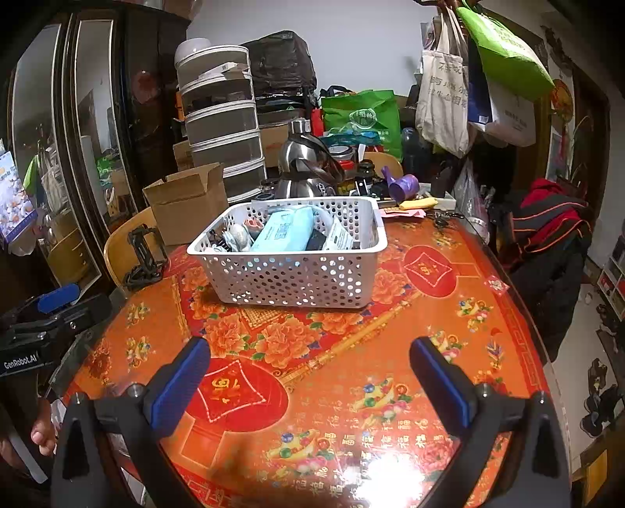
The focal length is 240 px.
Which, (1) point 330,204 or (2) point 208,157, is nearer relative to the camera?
(1) point 330,204

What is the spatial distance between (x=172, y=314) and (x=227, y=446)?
0.292 m

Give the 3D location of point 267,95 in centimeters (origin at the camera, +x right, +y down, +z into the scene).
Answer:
(-20.1, -82.6, 91.2)

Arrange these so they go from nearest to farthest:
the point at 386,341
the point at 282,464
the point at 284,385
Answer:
the point at 282,464
the point at 284,385
the point at 386,341

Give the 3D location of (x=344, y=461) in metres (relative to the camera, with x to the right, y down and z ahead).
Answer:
(0.038, 0.212, 0.199)

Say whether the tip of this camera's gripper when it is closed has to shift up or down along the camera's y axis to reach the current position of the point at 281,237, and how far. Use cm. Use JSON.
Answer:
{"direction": "up", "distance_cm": 8.5}

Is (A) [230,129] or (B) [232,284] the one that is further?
(A) [230,129]

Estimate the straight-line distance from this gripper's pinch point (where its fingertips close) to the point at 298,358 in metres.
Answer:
0.217

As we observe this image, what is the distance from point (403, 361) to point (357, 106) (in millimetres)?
1124

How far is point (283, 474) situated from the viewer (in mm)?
191

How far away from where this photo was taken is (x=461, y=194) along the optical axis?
0.752 metres

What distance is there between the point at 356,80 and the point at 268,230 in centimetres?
132.4

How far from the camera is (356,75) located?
1075mm

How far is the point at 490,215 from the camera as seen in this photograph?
2.391 ft

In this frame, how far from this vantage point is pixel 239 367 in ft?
1.040

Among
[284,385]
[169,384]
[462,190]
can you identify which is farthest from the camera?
[462,190]

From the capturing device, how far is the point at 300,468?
7.75 inches

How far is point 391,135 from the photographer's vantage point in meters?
0.997

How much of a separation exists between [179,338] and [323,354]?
0.832 ft

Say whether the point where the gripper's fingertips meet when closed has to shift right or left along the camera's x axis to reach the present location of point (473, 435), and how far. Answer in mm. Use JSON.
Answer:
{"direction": "right", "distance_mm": 48}

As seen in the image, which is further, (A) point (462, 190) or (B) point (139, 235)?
(A) point (462, 190)

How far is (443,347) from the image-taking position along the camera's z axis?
11.85 inches

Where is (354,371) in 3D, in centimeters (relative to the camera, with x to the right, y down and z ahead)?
(5.9, 13.8, 29.7)

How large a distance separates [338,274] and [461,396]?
270 millimetres

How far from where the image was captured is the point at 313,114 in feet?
3.444

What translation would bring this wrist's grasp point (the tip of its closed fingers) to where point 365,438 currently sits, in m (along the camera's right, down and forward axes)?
(0.062, 0.158, 0.090)

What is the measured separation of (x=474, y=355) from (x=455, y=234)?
1.248 feet
